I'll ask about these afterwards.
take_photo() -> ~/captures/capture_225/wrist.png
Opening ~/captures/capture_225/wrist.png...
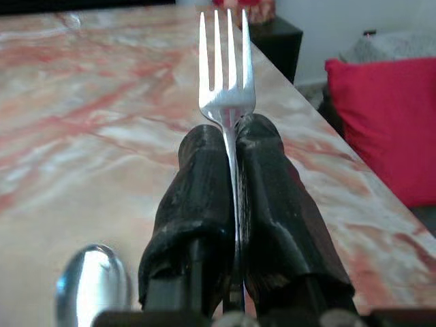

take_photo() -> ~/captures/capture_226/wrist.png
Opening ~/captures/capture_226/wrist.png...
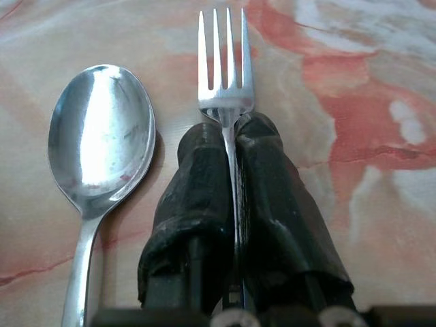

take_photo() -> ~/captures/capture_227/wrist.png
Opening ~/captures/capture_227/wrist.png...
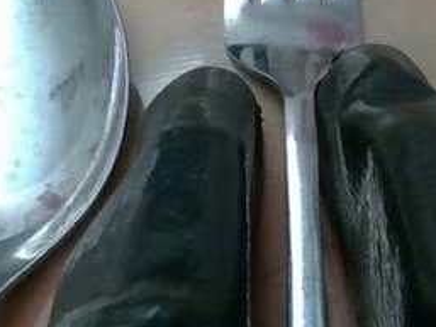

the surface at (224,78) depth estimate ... 11 cm
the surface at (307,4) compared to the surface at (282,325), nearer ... The surface at (282,325)
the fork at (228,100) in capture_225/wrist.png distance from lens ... 11 cm
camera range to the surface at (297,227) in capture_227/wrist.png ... 10 cm
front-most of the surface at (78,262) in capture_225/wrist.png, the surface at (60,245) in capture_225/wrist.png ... The surface at (78,262) in capture_225/wrist.png
